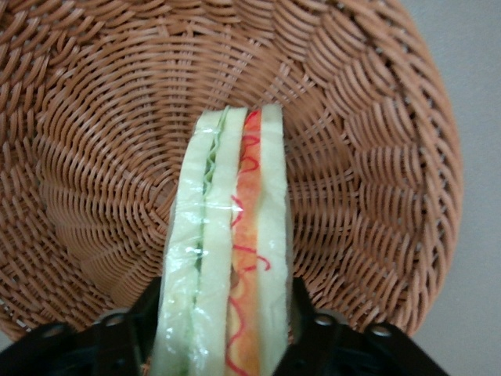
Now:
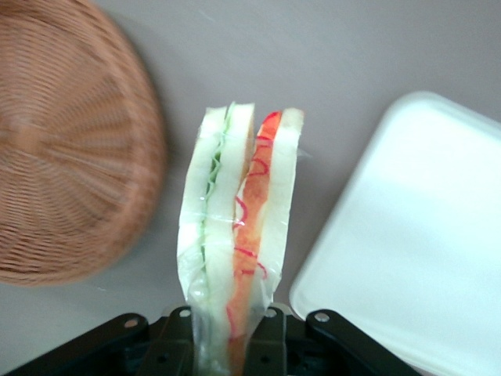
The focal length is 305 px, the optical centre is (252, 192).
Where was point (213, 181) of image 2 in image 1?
moved
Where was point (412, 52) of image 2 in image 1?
out of view
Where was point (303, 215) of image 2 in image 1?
out of view
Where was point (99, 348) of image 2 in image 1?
on the gripper
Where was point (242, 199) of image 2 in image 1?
moved
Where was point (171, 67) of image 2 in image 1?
hidden
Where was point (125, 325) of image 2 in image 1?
on the gripper
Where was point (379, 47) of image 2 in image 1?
out of view
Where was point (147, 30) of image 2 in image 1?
hidden
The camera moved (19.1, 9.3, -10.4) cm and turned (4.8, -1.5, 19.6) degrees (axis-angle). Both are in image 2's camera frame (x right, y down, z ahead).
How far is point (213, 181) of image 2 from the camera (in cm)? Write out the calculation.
Same point in image 1: it moved, so can't triangulate
Depth ≈ 12.0 cm
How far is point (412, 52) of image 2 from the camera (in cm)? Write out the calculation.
Same point in image 1: out of view, so can't triangulate
Depth ≈ 27.0 cm
